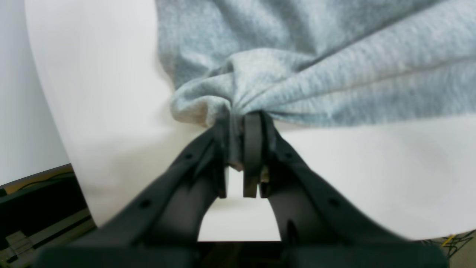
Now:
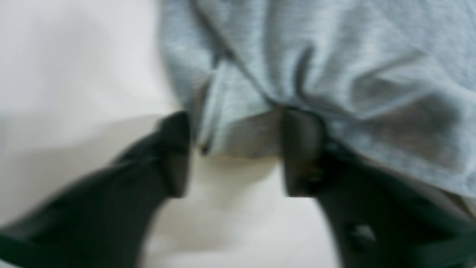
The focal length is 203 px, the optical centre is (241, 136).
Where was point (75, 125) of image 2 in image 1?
[96, 42]
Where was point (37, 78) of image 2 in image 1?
[76, 21]
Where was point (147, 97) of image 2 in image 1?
[122, 14]
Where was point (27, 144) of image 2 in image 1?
[80, 60]
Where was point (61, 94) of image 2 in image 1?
[87, 26]
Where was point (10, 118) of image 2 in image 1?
[70, 47]
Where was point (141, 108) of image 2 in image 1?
[121, 22]
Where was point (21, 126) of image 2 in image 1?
[75, 50]
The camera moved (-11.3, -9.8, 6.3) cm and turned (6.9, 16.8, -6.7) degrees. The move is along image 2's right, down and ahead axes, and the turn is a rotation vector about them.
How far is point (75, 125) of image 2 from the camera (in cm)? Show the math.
In image 1: (96, 42)
Lens distortion: small
Without the rotation = (96, 42) rotated by (-6.9, -16.8, 6.7) degrees = (9, 24)
Disparity in y = 24 - 125 = -101 px
Pixels from centre = 24 - 136 = -112 px
Depth = (focal length · move down - pixels from centre · move ahead) / disparity = (203 · (-9.8) - (-112) · 6.3) / (-101) = (-1989.4 - (-705.6)) / (-101) = -1283.8 / (-101) = 12.7 cm
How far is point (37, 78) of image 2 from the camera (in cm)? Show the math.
In image 1: (76, 21)
Lens distortion: small
Without the rotation = (76, 21) rotated by (-6.9, -16.8, 6.7) degrees = (-16, -8)
Disparity in y = -8 - 78 = -86 px
Pixels from centre = -8 - 136 = -144 px
Depth = (focal length · move down - pixels from centre · move ahead) / disparity = (203 · (-9.8) - (-144) · 6.3) / (-86) = (-1989.4 - (-907.2)) / (-86) = -1082.2 / (-86) = 12.6 cm
